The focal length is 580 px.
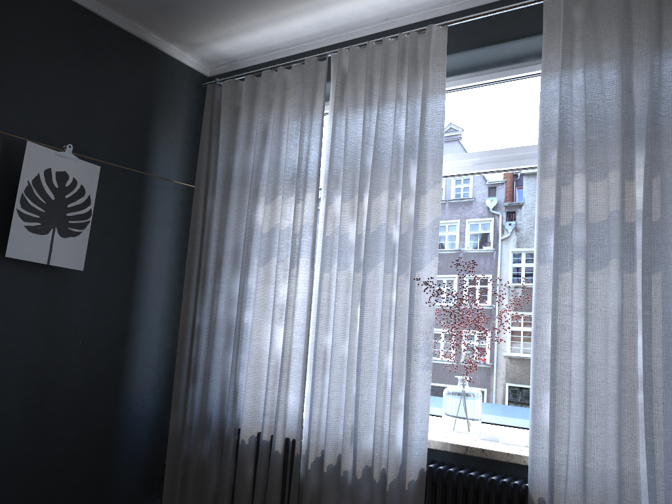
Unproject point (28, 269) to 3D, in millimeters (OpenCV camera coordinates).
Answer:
(-1530, 40, 2895)

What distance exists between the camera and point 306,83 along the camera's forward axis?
3168 millimetres

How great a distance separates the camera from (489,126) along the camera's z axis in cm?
300

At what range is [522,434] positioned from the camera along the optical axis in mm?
2653

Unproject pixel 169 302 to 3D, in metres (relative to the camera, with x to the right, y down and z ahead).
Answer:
(-1.04, 0.26, 3.63)

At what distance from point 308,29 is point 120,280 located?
180cm

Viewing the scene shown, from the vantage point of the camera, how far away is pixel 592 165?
7.46 feet

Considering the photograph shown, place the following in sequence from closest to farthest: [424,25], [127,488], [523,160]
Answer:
1. [523,160]
2. [424,25]
3. [127,488]

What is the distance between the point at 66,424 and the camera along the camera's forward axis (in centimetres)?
305

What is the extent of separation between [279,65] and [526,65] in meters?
1.35

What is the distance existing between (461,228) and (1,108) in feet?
7.64

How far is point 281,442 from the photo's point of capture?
2.92 m

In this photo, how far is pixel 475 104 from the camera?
3059mm

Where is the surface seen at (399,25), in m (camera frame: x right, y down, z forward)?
(0.34, -1.27, 3.13)

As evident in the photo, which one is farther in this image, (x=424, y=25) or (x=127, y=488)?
(x=127, y=488)

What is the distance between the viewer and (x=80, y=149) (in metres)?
3.14

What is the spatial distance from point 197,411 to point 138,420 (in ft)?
1.40

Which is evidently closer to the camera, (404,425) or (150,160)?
(404,425)

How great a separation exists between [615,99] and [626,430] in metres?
1.27

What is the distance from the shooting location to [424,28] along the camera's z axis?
2.82m

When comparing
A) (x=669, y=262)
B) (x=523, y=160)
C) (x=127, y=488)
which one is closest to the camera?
(x=669, y=262)

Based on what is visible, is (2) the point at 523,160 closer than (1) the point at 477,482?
No

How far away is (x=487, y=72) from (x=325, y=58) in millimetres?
942
